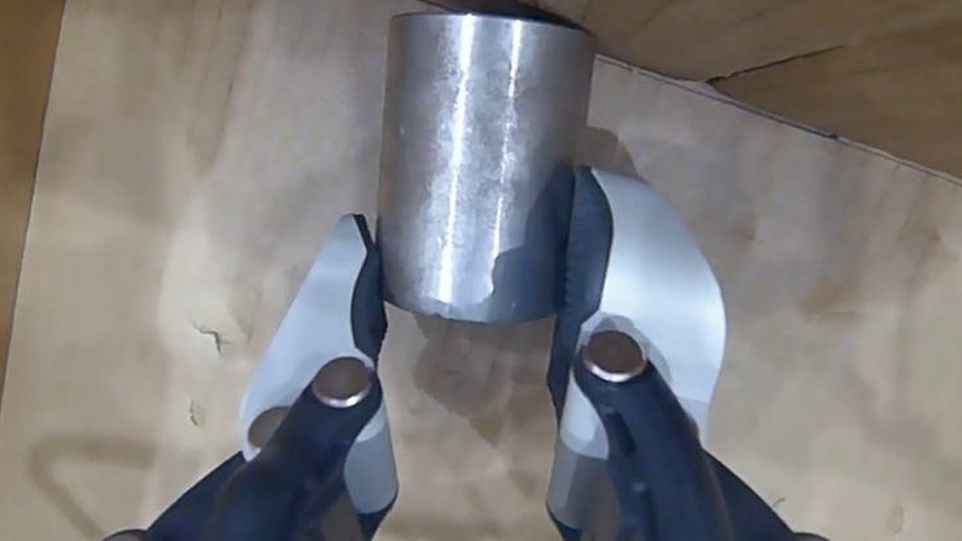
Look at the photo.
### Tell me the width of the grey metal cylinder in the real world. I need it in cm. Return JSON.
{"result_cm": 3.5}

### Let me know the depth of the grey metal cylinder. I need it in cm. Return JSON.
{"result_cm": 11.0}

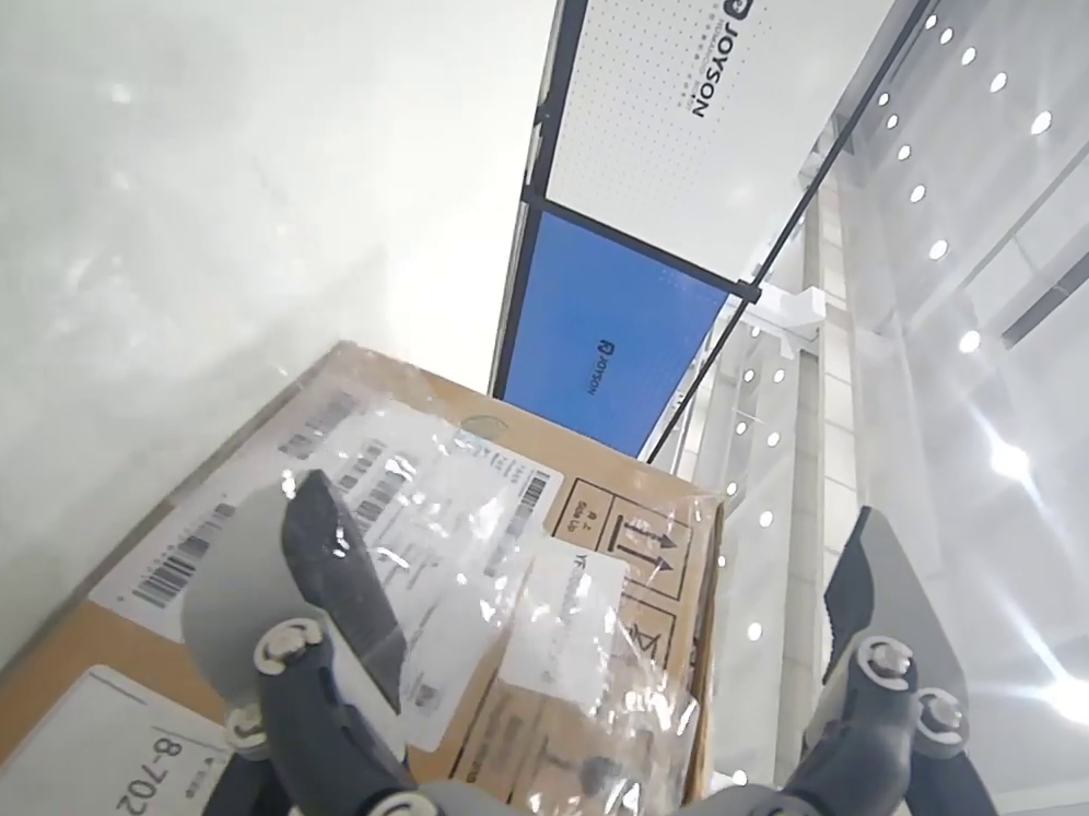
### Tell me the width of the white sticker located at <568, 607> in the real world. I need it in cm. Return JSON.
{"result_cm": 3.1}

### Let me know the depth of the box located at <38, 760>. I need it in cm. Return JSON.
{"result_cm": 10.2}

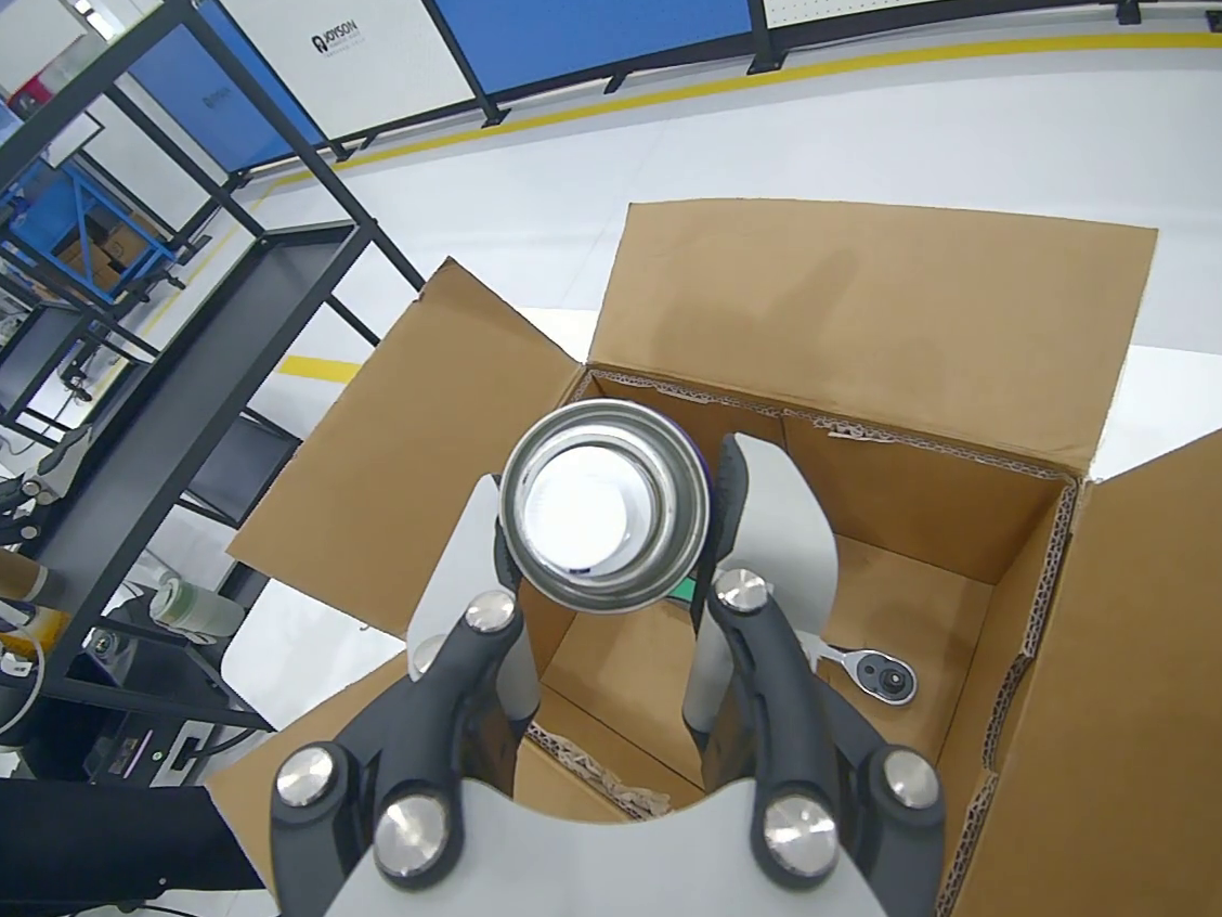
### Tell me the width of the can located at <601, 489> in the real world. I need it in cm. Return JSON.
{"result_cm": 4.1}

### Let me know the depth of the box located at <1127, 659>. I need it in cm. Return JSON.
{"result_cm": 18.3}

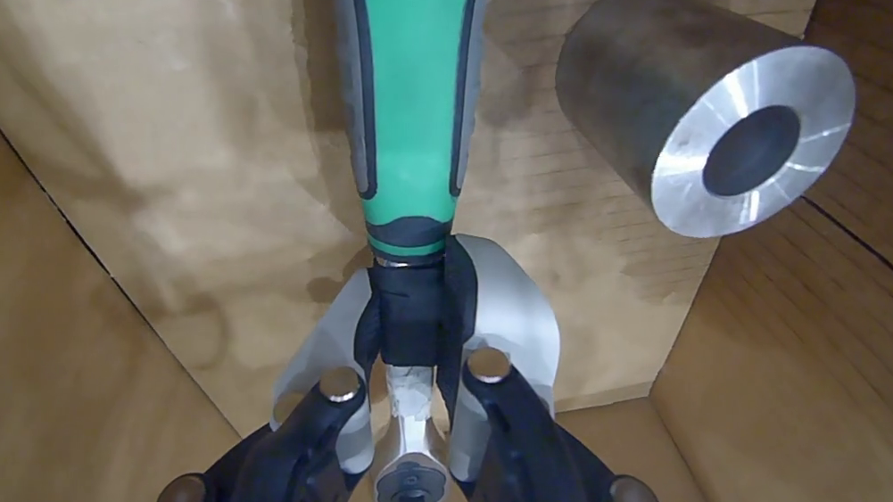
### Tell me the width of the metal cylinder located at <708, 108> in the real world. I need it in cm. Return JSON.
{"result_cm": 4.3}

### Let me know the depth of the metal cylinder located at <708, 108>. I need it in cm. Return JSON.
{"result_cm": 7.6}

